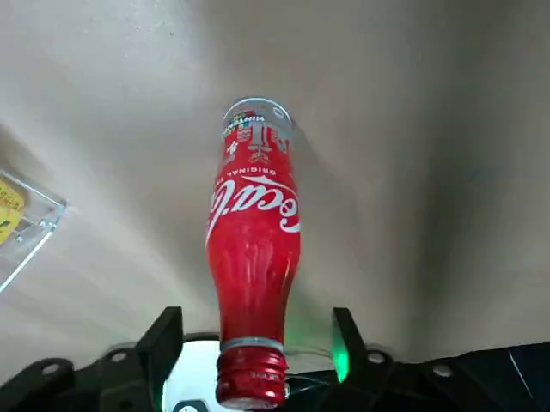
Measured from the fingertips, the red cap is 3 cm away.
